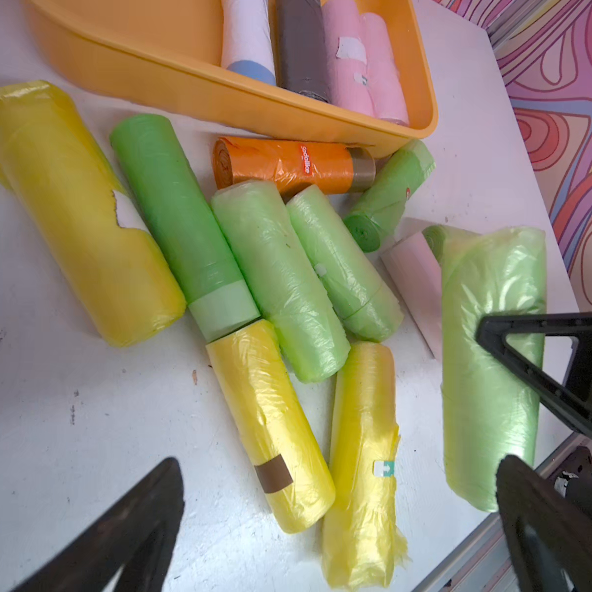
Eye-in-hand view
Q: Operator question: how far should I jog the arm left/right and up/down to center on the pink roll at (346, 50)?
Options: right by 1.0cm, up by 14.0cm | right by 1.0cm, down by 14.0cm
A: right by 1.0cm, up by 14.0cm
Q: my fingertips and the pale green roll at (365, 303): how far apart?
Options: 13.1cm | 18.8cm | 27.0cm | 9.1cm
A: 18.8cm
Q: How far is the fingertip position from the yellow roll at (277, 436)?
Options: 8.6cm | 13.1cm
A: 13.1cm
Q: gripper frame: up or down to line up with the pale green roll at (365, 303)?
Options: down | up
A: down
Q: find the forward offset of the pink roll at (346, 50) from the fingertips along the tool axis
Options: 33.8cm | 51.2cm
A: 33.8cm
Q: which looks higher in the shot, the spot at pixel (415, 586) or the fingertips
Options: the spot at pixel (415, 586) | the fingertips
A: the fingertips
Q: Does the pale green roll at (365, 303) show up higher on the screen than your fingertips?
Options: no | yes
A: yes
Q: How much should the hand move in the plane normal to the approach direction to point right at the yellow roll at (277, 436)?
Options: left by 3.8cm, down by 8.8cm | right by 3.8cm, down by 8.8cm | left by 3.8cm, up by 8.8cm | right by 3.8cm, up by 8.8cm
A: left by 3.8cm, down by 8.8cm
